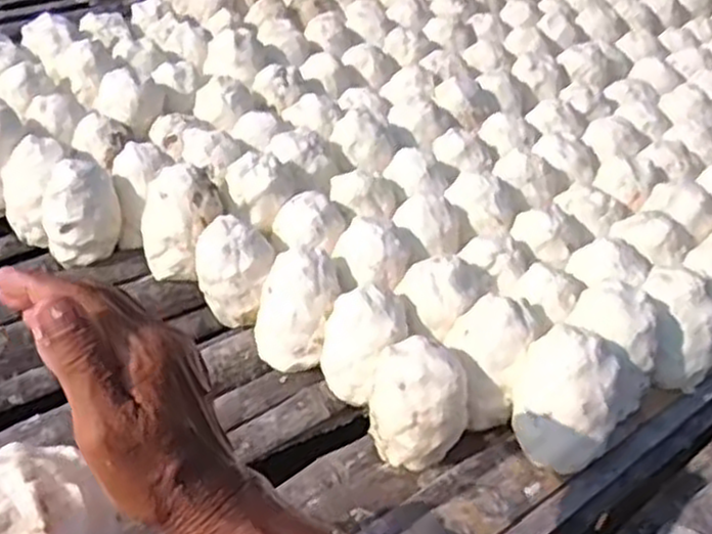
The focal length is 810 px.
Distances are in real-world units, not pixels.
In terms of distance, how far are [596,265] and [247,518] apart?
1.688 feet

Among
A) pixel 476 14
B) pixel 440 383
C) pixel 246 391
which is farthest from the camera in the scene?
pixel 476 14

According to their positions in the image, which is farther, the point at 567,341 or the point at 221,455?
the point at 567,341

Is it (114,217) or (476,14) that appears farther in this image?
(476,14)

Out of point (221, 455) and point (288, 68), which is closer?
point (221, 455)

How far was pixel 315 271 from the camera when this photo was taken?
74.2cm

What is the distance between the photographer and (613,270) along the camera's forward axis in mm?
754

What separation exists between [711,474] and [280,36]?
736 mm

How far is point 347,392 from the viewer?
72.8 cm

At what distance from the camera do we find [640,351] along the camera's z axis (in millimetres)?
678

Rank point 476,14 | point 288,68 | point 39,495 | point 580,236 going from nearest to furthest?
1. point 39,495
2. point 580,236
3. point 288,68
4. point 476,14

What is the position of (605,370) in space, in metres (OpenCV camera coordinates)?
(0.195, 0.081, 0.641)

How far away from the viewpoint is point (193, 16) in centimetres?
121.1

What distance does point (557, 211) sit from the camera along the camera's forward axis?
83.1 centimetres

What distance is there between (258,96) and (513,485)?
0.56 m

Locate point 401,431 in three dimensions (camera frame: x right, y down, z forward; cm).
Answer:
(3.7, 13.5, 66.4)

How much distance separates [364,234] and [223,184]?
0.549 feet

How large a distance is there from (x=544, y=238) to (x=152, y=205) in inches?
15.34

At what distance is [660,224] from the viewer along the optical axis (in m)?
0.81

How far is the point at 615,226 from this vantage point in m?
0.83

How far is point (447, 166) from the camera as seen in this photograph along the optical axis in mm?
921

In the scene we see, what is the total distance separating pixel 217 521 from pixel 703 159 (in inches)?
30.93

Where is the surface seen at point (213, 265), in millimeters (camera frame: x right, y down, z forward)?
(-137, -1, 772)
